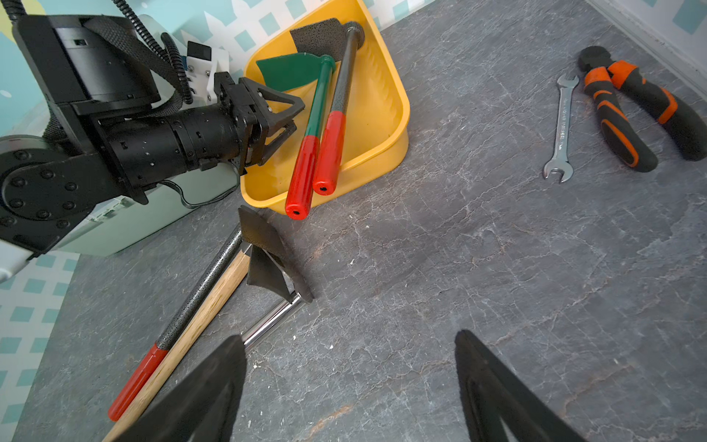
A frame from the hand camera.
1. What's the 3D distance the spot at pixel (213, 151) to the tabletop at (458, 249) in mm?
roughly 282 millimetres
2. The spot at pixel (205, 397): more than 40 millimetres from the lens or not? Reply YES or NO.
YES
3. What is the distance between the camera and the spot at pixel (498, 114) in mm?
roughly 316 millimetres
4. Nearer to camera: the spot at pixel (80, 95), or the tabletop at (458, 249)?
the spot at pixel (80, 95)
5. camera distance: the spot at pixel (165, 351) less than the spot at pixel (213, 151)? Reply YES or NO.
NO
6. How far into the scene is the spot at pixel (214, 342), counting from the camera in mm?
roughly 361 millimetres
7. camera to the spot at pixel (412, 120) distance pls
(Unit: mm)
roughly 366 millimetres
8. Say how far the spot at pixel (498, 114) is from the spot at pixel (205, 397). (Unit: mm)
roughly 377 millimetres
